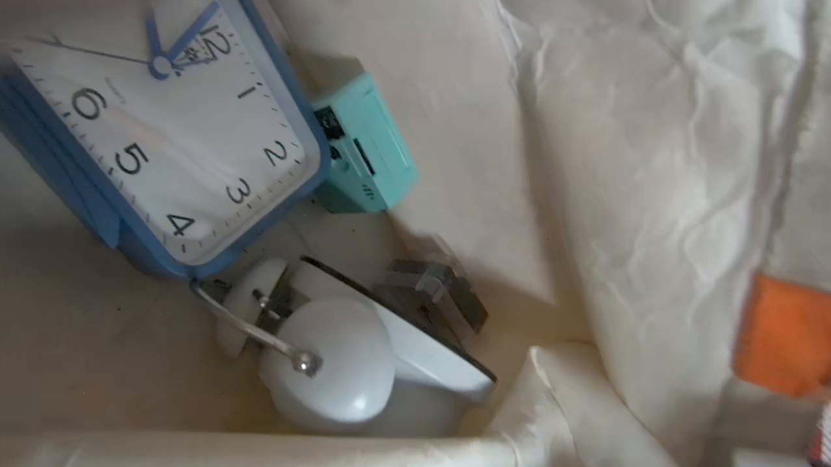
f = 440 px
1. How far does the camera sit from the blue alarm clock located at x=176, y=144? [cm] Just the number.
18.5
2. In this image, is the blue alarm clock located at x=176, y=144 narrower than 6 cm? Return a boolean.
false
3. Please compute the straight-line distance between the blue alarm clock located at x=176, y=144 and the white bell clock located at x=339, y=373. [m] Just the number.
0.115
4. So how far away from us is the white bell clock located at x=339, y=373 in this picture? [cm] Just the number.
15.3
